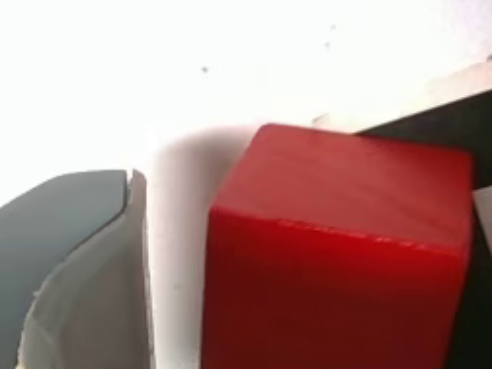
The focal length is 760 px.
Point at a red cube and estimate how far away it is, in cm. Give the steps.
Position in the image: (340, 235)
Endpoints: (206, 264), (457, 301)
Size in pixels = √((457 - 206)² + (301 - 264)²) = 254 px
True size ≈ 3.8 cm
Distance from the camera = focal length × true size / size in pixels = 760 × 3.8 / 254 = 11.4 cm
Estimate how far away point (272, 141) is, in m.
0.14
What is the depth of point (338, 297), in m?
0.12
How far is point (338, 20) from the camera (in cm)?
14.0
